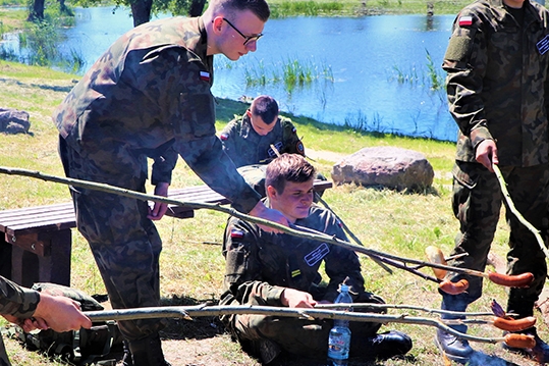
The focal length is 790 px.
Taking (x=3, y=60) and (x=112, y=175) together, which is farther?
(x=3, y=60)

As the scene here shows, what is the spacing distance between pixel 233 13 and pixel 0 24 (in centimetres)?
3766

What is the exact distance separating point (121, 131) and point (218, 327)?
1.92 metres

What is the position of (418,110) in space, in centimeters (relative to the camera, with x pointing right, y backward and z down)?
(334, -1864, -168)

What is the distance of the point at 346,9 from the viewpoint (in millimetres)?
46308

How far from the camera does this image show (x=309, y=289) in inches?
193

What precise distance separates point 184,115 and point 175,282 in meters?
2.60

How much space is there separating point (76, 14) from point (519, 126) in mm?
50322

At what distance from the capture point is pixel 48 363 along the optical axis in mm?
4500

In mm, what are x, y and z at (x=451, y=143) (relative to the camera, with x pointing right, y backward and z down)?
(3203, -14471, -715)

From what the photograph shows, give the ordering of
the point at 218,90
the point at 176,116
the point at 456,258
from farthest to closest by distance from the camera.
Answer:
the point at 218,90, the point at 456,258, the point at 176,116

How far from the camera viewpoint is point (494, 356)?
5.04 m

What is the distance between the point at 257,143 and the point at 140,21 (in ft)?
45.9

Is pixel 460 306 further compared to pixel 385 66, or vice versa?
pixel 385 66

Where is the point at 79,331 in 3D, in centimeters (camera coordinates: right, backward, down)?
(-116, -464, 89)

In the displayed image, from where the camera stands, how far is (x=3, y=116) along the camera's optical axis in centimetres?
1191

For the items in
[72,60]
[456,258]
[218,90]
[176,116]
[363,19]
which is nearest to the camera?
[176,116]

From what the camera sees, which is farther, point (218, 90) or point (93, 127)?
point (218, 90)

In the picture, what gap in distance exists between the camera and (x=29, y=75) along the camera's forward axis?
67.2 feet

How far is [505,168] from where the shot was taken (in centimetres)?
493

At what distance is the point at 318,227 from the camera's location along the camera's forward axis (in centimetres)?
495

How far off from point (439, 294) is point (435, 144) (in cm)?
821

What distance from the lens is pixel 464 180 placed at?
489 cm
